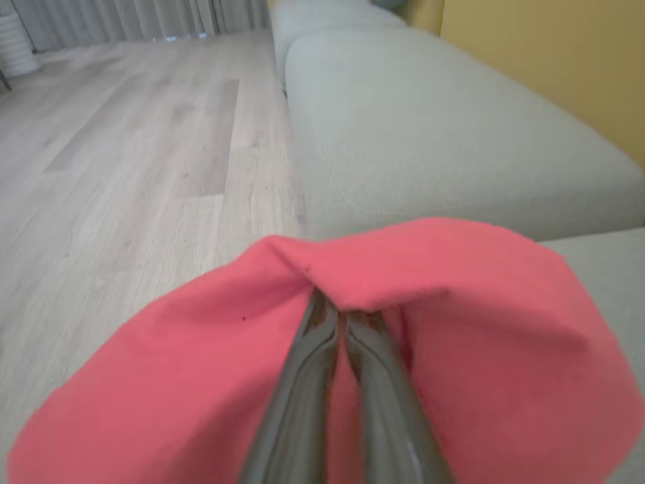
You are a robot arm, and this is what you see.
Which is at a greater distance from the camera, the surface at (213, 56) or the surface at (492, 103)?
surface at (213, 56)
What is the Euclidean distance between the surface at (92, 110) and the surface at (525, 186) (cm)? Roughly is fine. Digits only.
204
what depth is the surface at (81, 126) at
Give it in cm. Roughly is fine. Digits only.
159
